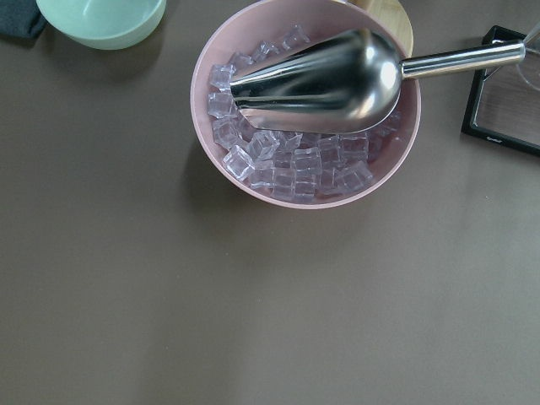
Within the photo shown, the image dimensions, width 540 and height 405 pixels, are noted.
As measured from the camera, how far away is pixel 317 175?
1.195 feet

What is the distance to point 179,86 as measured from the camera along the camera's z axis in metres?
0.435

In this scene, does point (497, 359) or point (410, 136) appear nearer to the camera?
point (410, 136)

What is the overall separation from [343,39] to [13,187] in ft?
1.189

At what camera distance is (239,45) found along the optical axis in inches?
14.61

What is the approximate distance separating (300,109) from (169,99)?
0.169m

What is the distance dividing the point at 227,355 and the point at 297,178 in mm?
187

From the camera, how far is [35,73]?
433mm

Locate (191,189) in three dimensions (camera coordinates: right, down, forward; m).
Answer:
(-0.084, -0.013, 0.413)

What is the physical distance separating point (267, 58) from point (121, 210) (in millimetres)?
215

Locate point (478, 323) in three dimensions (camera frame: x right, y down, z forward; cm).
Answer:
(21.0, 12.4, 39.4)

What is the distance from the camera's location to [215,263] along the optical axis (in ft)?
1.310

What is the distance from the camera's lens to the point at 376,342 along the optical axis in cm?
38.9

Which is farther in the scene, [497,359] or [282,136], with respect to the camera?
[497,359]

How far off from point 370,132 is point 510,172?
18.0 cm

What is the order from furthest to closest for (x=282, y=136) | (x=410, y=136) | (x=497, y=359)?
(x=497, y=359) > (x=282, y=136) > (x=410, y=136)

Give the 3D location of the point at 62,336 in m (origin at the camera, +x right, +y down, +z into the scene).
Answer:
(-0.206, 0.133, 0.383)

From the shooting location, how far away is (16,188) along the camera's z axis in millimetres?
409

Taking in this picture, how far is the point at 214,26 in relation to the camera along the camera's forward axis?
0.450m

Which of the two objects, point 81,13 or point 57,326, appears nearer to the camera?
point 57,326

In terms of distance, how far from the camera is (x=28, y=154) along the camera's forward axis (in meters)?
0.416

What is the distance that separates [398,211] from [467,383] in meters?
0.181

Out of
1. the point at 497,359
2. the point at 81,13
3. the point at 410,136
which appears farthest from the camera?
the point at 81,13
